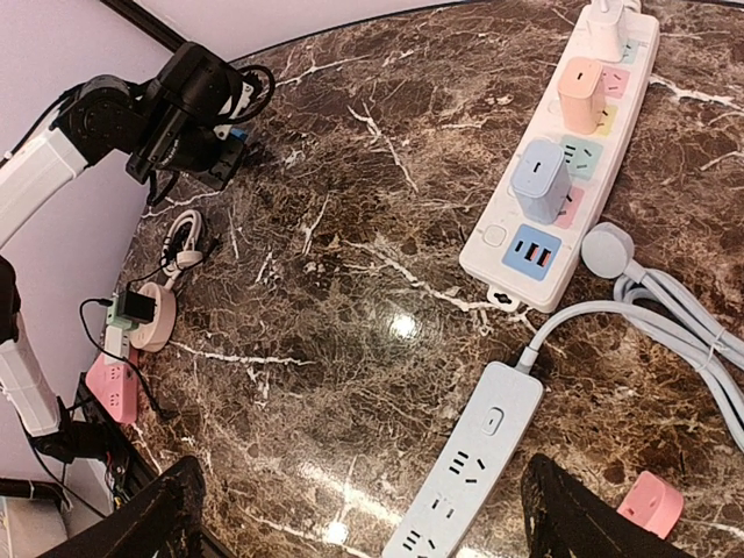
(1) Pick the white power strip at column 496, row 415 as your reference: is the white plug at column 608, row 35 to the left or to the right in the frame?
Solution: Right
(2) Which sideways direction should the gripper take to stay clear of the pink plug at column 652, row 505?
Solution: Left
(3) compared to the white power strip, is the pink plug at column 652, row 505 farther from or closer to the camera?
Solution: Closer
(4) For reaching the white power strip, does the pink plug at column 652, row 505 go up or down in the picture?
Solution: Up
